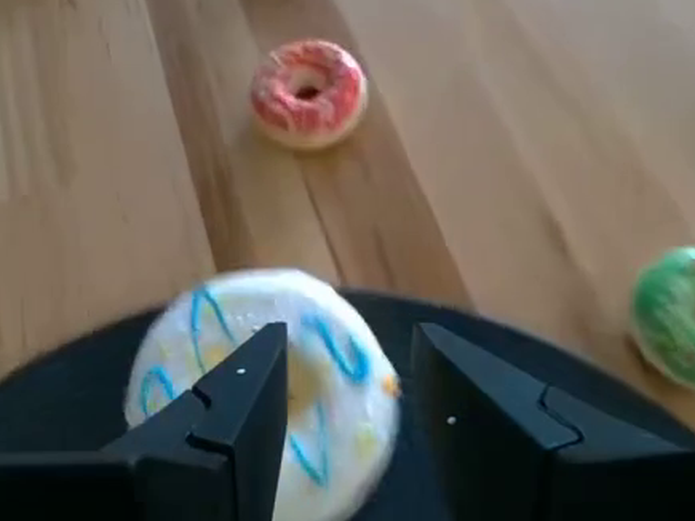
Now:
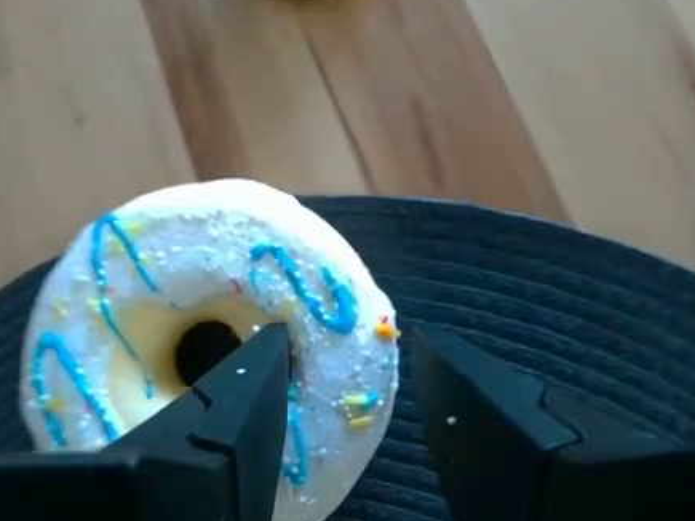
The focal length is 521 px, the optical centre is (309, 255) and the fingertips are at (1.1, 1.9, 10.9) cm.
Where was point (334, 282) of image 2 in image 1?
[354, 343]
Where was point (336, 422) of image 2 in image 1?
[352, 447]
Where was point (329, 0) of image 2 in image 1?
[321, 156]
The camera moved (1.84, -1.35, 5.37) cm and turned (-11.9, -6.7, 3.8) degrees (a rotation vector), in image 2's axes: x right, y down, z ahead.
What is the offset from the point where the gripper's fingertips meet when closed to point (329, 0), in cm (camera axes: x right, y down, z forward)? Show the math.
Match in image 1: (321, 156)
Lens distortion: small
With the camera's turn undone = (321, 156) rotated by (11.9, 6.7, -3.8) degrees = (374, 33)
Parallax in x = 374 − 329 = 45 px
Pixels from centre = 374 − 309 = 65 px
Depth = (focal length × move right − pixels from centre × move ahead) / parallax = (521 × 1.84 − 65 × 5.37) / 45 = (958.64 − 349.05) / 45 = 609.59 / 45 = 13.5 cm
Right of the camera = (x − centre x) × depth / focal length = (329 − 309) × 13.5 / 521 = 0.5 cm
Down from the camera = (y − centre y) × depth / focal length = (0 − 255) × 13.5 / 521 = -6.6 cm
Offset = (right, down, depth) − fingertips = (0.5, -6.6, 13.5) − (1.1, 1.9, 10.9) = (-0.6, -8.5, 2.6) cm
Is that point where the fingertips would close? no
